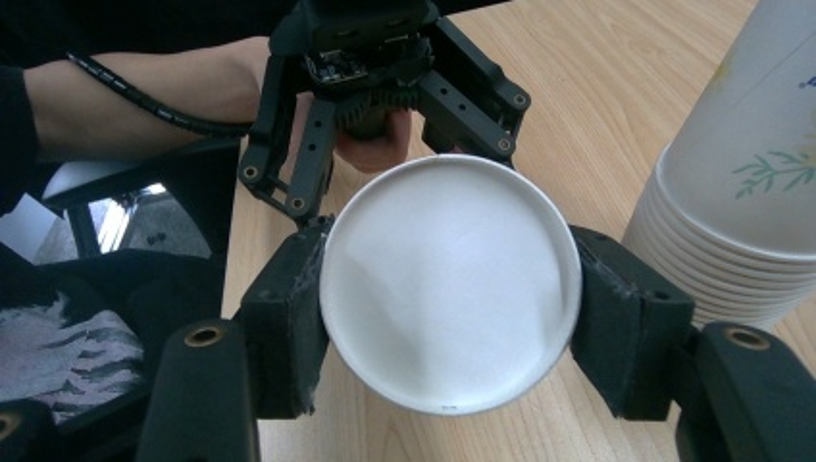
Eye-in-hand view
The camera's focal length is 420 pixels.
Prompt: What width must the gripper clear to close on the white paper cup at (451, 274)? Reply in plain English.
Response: It's about 5.2 centimeters across.

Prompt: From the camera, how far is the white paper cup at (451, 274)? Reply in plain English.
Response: Looks like 8.8 centimeters.

